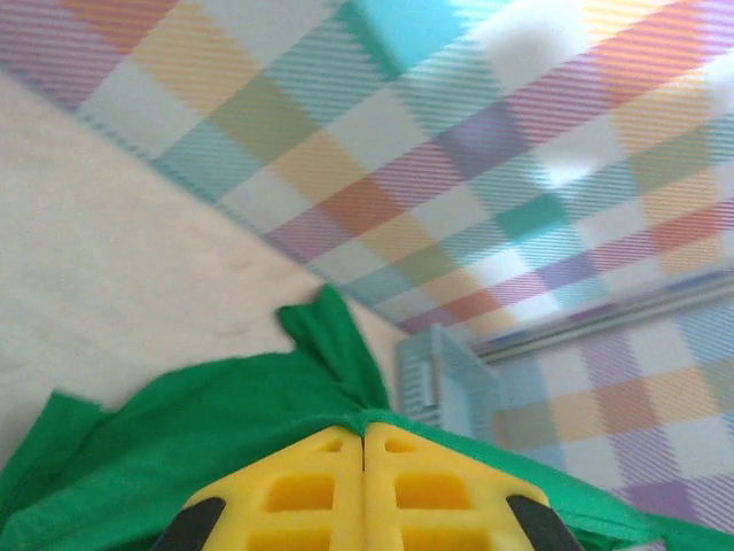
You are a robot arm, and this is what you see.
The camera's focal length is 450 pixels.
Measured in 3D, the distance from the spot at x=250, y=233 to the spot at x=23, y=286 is 281 mm.
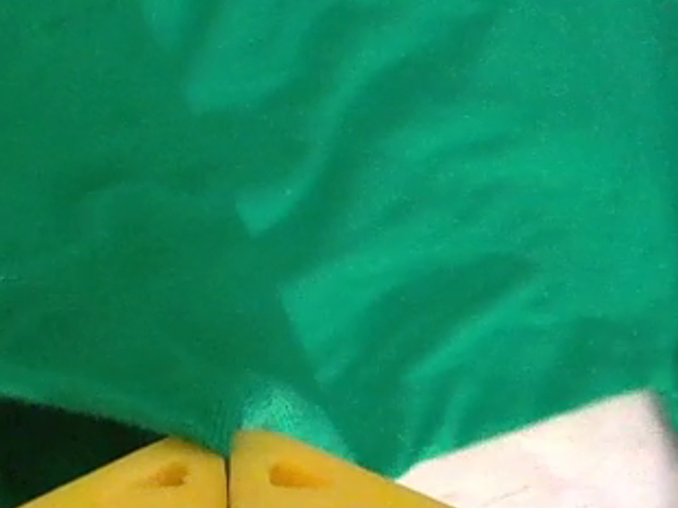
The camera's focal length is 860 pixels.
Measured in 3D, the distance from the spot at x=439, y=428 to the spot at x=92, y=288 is 152 mm.
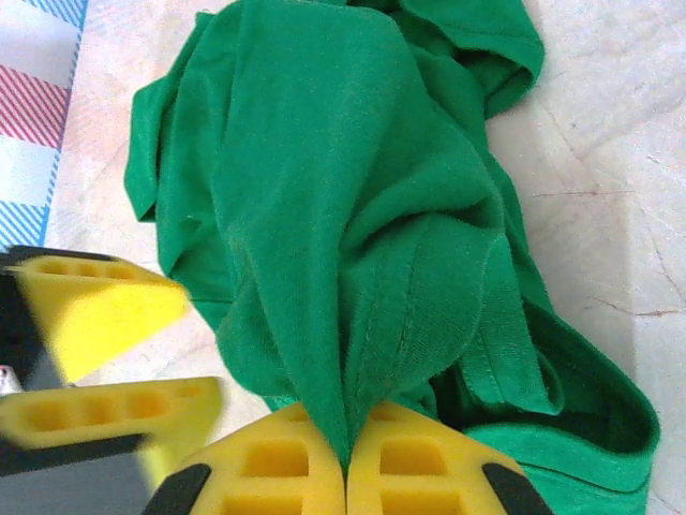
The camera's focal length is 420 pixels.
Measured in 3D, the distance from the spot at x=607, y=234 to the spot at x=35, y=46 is 704 mm.
